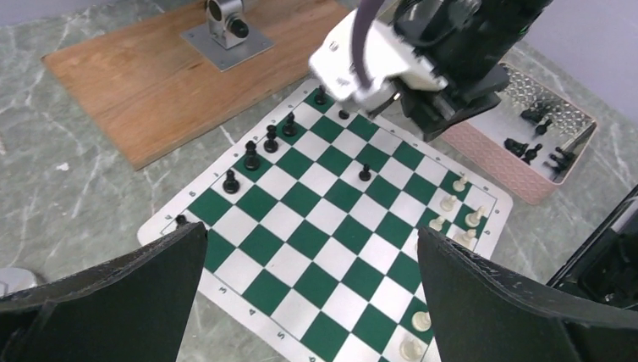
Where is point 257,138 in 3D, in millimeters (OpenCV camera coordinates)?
(-79, -54, 475)

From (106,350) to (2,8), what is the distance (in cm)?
63.7

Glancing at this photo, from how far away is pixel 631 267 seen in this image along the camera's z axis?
437mm

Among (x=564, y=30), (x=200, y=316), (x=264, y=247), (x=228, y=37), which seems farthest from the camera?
(x=564, y=30)

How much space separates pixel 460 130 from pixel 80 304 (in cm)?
49.5

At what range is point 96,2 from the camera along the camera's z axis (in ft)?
1.867

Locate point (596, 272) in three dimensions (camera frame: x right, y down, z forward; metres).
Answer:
(0.340, 0.112, 0.432)

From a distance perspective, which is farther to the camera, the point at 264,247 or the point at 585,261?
the point at 585,261

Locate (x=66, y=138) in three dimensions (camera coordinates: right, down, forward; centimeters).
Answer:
(-30.0, -5.0, 43.7)

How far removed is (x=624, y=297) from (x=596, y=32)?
1.503 ft

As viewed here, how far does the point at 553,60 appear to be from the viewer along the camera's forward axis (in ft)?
2.250

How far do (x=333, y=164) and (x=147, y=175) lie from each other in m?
0.223

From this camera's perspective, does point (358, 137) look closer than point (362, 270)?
No

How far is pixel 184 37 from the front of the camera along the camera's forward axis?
0.539 m

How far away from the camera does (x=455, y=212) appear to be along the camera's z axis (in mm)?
460

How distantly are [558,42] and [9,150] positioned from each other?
865 millimetres

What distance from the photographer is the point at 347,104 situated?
8.62 inches

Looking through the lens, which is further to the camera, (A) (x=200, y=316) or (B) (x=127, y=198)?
(B) (x=127, y=198)

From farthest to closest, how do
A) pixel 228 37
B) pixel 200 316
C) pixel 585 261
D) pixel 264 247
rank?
pixel 228 37 → pixel 585 261 → pixel 264 247 → pixel 200 316

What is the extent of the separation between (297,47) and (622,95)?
1.877ft

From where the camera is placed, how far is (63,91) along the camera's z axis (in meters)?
0.473

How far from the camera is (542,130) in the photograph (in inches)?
21.85

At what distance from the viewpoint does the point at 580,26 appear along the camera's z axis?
25.02 inches
